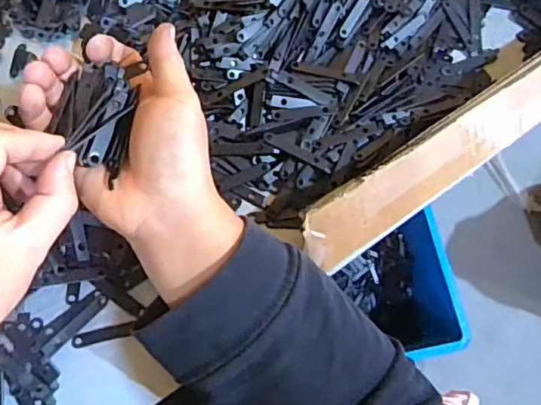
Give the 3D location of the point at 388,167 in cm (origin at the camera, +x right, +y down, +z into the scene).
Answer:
(7.6, -2.4, 35.8)

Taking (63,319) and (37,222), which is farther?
(63,319)

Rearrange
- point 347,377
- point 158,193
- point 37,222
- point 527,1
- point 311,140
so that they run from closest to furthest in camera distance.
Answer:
1. point 37,222
2. point 158,193
3. point 347,377
4. point 311,140
5. point 527,1

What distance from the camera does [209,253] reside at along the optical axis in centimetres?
29.2

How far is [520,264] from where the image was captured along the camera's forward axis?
1.29m

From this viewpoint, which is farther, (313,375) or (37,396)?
(37,396)

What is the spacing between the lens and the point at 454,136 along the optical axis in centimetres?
38.2

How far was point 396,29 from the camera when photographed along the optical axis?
42.8 cm

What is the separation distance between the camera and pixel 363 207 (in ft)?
1.20

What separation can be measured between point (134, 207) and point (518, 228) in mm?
1180

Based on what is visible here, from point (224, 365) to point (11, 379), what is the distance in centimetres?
14.3

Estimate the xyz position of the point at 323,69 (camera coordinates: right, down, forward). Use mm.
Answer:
(40, -101, 408)

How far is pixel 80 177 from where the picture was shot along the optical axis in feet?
0.97

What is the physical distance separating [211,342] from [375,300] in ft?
2.90

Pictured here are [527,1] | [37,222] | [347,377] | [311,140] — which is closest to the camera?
[37,222]

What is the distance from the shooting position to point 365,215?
1.225 ft

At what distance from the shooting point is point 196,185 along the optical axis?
29.2 cm

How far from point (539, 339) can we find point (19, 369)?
109.0 cm

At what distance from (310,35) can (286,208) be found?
137 mm

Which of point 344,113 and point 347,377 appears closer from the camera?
point 347,377

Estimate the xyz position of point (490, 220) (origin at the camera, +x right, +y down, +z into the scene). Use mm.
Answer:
(514, 38, 1313)

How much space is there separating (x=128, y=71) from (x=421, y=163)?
202mm

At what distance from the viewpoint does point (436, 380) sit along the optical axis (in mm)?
1283
